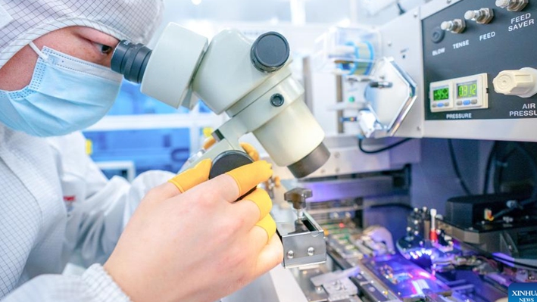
Confirm or deny: the microscope is wider than 100mm.
a. No
b. Yes
b. Yes
Tell me the distance between the camera and the microscope.
a. 1489mm
b. 3221mm
c. 688mm
d. 318mm
d. 318mm
